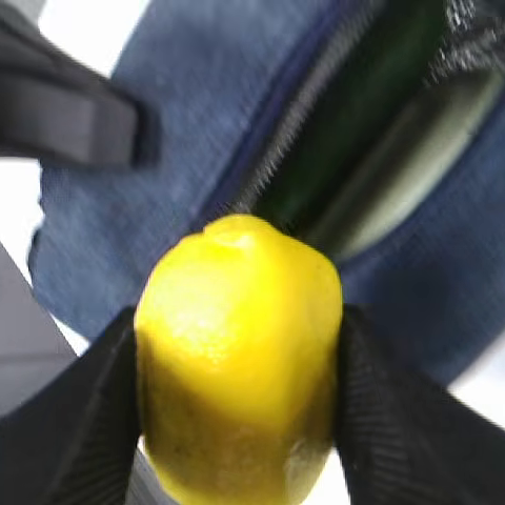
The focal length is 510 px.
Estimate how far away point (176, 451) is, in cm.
10.3
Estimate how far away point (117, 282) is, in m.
0.182
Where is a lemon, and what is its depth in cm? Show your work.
Location: (238, 316)
Endpoints: (138, 359), (335, 359)
Size in the image = 335 - 138 = 197 px
Real size ≈ 4.1 cm
Distance = focal length × real size / size in the image = 510 × 4.1 / 197 = 10.6 cm
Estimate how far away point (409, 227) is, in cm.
15.4
